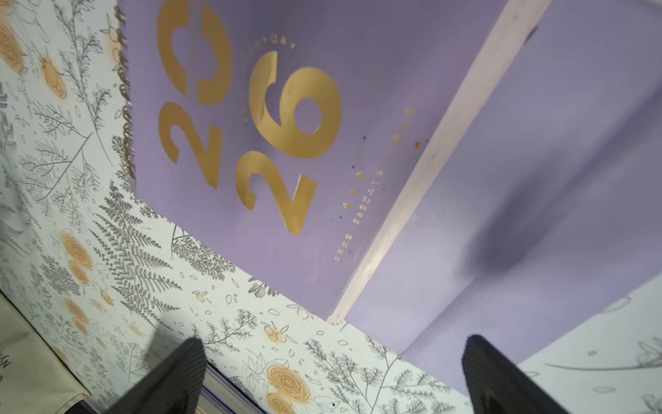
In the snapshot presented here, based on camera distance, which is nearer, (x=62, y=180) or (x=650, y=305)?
(x=650, y=305)

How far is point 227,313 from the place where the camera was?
0.209m

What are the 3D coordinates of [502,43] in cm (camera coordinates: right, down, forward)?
(4.9, -4.4, 7.7)

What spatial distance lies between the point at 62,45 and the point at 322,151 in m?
0.161

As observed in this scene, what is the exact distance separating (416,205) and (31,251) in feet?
1.454

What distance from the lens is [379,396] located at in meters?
0.181

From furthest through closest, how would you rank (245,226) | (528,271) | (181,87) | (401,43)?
(245,226), (181,87), (528,271), (401,43)

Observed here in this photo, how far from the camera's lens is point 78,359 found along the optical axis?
1.564ft

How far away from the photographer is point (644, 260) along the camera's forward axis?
0.090 meters

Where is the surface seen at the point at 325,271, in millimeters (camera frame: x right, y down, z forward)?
(-3, 32, 148)

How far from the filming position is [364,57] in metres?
0.092

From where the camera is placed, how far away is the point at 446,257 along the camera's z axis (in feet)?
0.383

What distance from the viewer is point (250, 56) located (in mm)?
108

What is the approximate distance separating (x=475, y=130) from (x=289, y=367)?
0.641 ft

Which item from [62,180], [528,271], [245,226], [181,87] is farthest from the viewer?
[62,180]

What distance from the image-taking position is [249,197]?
0.144 metres

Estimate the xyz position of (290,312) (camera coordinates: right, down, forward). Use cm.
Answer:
(-2.6, 6.2, 17.7)

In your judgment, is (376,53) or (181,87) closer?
(376,53)

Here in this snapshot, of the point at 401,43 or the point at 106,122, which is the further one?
the point at 106,122

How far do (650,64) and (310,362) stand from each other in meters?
0.207

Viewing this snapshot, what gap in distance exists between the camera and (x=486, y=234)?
10.6 centimetres

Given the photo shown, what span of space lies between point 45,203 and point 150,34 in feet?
0.754
